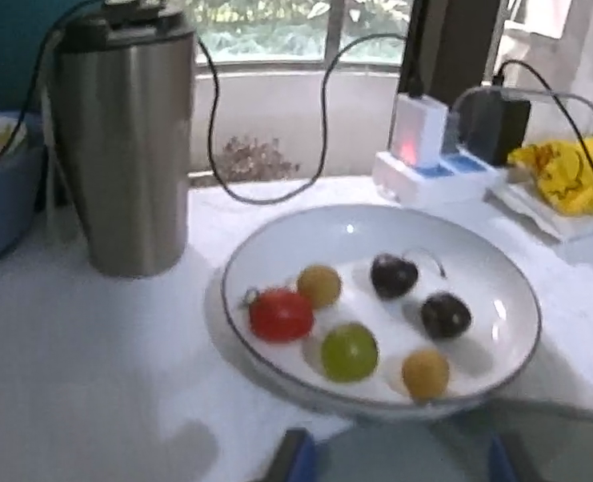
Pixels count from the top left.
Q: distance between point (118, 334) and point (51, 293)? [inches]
2.7
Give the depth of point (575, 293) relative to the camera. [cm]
30.7
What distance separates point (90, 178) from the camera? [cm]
26.9
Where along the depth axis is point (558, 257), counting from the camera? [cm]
34.6
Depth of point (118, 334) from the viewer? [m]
0.264
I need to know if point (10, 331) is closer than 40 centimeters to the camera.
Yes
